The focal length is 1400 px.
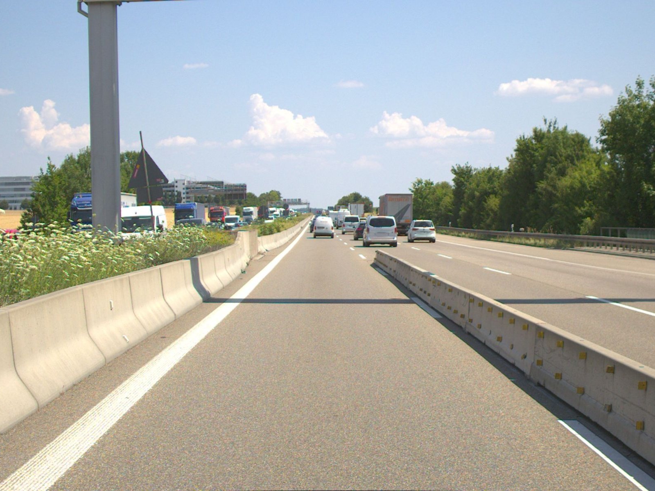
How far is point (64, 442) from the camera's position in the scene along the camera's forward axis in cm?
963

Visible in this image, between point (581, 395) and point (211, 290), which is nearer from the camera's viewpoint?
point (581, 395)

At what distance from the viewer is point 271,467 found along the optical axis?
28.5ft

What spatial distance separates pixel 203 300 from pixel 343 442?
14996 millimetres

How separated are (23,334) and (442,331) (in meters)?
9.37

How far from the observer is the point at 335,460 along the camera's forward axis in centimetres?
906

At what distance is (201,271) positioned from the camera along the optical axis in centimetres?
2565

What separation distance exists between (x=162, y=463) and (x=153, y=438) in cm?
96

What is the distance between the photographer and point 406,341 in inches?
706

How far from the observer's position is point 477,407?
461 inches

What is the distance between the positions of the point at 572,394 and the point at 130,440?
3993mm

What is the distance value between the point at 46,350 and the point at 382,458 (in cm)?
392

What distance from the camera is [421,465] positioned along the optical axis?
8797 millimetres

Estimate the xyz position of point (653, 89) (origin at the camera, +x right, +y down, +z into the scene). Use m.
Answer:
(17.40, -8.26, 74.84)

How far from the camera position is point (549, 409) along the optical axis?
11.6 m

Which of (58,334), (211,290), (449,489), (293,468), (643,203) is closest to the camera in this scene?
(449,489)

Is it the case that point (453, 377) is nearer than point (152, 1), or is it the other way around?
point (453, 377)

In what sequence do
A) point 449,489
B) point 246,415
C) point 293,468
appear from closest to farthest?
point 449,489
point 293,468
point 246,415

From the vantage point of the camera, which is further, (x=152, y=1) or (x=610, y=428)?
(x=152, y=1)

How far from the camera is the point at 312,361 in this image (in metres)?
15.3

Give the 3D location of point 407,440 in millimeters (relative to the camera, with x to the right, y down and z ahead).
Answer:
(564, 1372, 9954)

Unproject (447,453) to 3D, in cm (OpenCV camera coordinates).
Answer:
(79, 136, 926)

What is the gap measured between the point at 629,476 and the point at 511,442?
4.59ft
